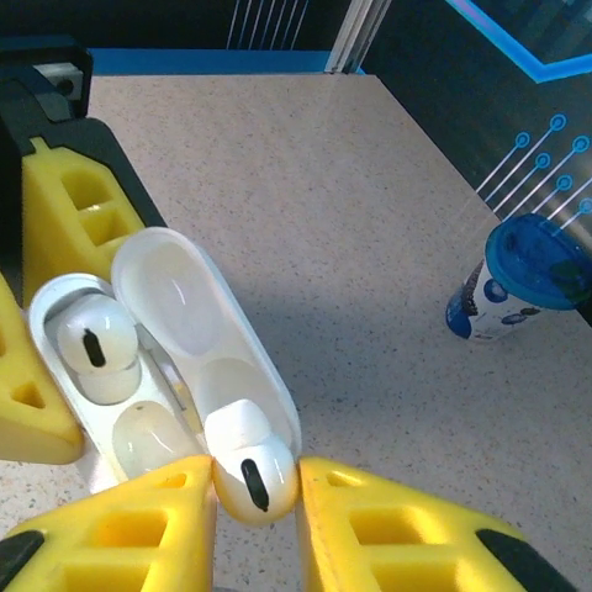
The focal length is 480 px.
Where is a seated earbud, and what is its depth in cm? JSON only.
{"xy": [96, 333], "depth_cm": 9.1}
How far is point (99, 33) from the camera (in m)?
0.610
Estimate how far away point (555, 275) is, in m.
0.418
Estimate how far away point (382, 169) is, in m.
0.616
